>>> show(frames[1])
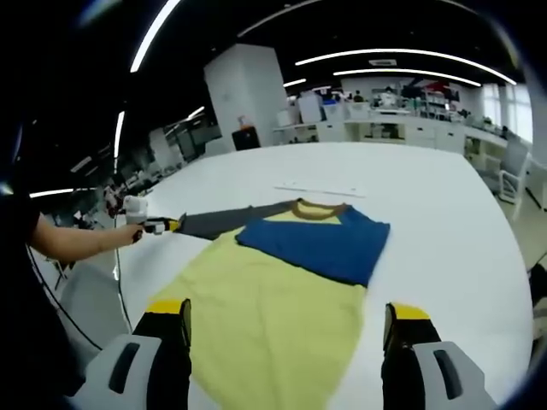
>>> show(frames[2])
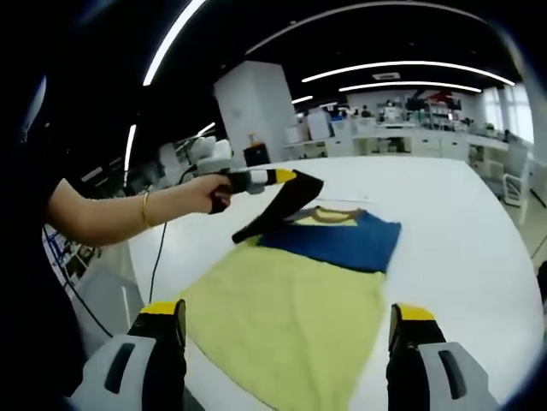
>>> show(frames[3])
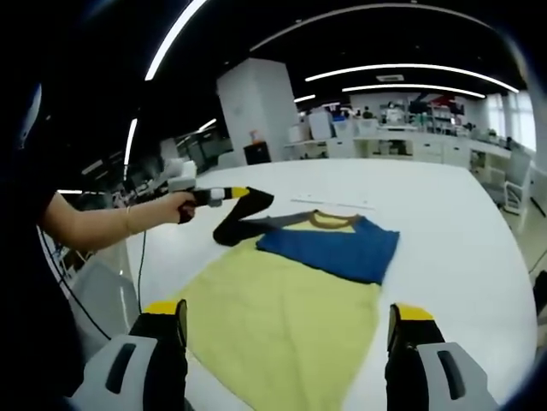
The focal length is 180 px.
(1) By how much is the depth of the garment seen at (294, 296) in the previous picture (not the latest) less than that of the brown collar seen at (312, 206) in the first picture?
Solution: 170 mm
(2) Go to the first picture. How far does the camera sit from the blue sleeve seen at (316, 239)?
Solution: 329 mm
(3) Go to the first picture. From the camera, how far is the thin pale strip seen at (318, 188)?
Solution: 510 mm
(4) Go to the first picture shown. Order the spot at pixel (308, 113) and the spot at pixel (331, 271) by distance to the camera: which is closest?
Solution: the spot at pixel (331, 271)
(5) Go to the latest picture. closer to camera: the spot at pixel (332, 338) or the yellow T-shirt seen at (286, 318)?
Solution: the spot at pixel (332, 338)
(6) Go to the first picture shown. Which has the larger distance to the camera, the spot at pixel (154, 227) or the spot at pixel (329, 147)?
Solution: the spot at pixel (329, 147)
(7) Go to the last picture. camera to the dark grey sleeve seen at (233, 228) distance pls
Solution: 492 mm
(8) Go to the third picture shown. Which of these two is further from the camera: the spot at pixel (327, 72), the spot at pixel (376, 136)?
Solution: the spot at pixel (327, 72)
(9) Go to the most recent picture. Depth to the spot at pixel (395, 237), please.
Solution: 313 mm
